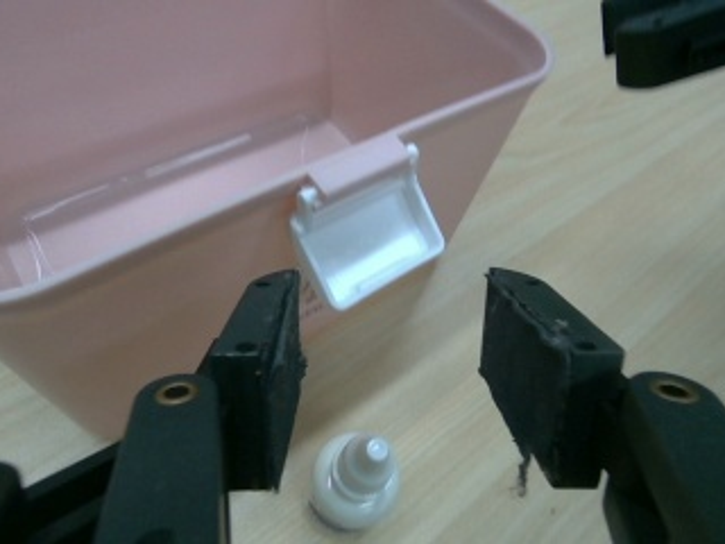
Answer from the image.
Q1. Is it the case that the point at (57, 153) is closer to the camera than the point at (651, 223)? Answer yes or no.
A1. Yes.

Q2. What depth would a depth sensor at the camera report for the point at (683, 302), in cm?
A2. 29.9

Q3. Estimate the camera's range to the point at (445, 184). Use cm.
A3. 19.8

